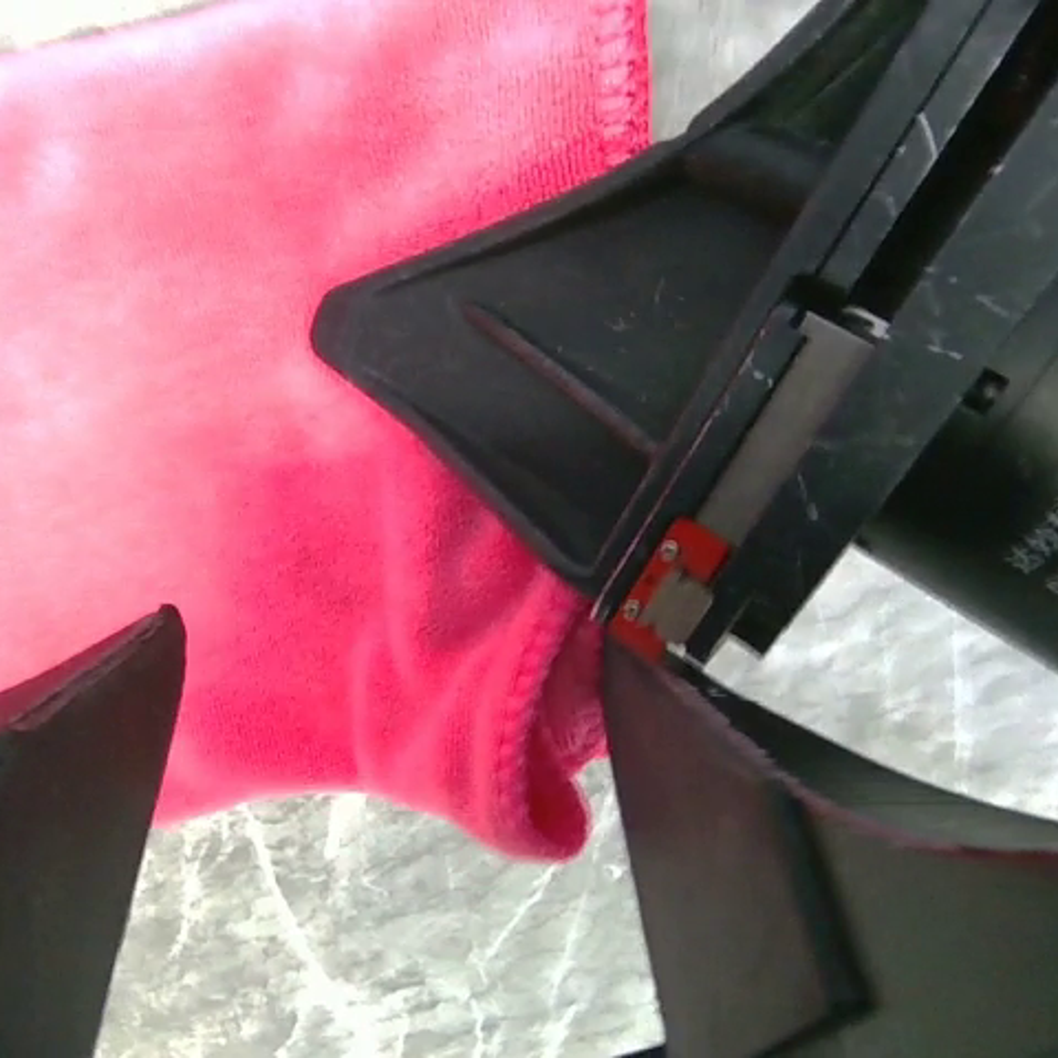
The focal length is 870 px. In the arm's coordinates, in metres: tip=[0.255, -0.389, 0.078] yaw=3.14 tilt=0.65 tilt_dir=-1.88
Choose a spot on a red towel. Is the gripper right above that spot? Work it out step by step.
Red towel: at (34, 408)
Going straight down, the gripper lands at: (352, 558)
Offset right in the image ≈ -0.066 m
Offset up in the image ≈ 0.034 m
Image right, in the arm's axes = (cos(yaw), sin(yaw)) = (cos(3.14), sin(3.14)) = (-1.000, 0.002)
Image up, in the arm's axes = (-sin(yaw), cos(yaw)) = (-0.002, -1.000)
Move = offset right × image right + offset up × image up = -0.066 × (-1.000, 0.002) + 0.034 × (-0.002, -1.000) = (0.066, -0.034) m
Target = tip + move = (0.255, -0.389) + (0.066, -0.034) = (0.321, -0.423) m
Length of the move = √(0.066² + (-0.034)²) = 0.074 m
Lined up (within 0.02 m)? 0.074 ≥ 0.02, so no
